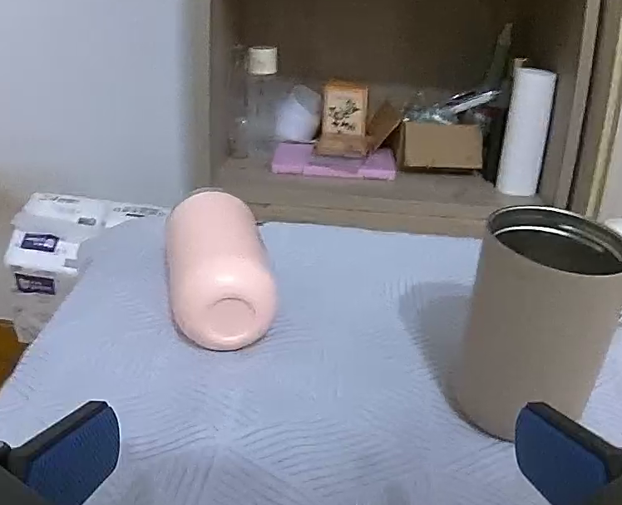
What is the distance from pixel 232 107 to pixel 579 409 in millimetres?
722

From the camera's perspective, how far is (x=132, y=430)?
0.310 m

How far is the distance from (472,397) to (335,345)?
105 millimetres

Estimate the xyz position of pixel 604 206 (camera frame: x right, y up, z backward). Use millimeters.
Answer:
(375, 61, -732)

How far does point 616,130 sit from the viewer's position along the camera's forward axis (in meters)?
0.684

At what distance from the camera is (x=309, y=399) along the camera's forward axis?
34.2 centimetres

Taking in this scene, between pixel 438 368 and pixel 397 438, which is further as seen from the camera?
pixel 438 368

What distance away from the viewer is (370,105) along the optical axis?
1.034m

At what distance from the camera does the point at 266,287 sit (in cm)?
35.9

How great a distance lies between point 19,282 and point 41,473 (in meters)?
0.975

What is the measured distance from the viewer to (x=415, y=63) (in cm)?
100.8

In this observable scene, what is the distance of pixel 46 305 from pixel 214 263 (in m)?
0.753

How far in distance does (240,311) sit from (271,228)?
0.550 feet

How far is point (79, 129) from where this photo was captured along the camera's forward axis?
1.192 m

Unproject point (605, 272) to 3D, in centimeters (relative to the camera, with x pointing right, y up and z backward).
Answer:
(13.9, -0.9, -27.0)

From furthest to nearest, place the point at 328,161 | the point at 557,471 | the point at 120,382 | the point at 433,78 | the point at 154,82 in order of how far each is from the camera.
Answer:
1. the point at 154,82
2. the point at 433,78
3. the point at 328,161
4. the point at 120,382
5. the point at 557,471

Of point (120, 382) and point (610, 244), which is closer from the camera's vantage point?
point (610, 244)

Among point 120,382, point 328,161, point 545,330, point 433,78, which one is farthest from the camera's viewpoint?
point 433,78

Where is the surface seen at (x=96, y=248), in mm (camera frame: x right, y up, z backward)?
(-174, 4, -485)

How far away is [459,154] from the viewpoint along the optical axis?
0.896 metres

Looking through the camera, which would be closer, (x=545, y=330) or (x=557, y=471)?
(x=557, y=471)

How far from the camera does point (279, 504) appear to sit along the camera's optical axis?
274 millimetres

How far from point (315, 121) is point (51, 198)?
1.587ft
